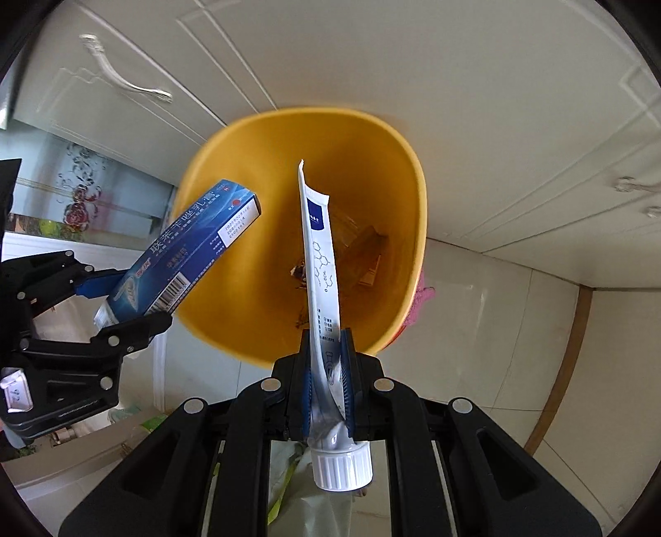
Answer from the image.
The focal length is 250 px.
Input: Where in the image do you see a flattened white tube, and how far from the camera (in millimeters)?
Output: <319, 248>, 126 millimetres
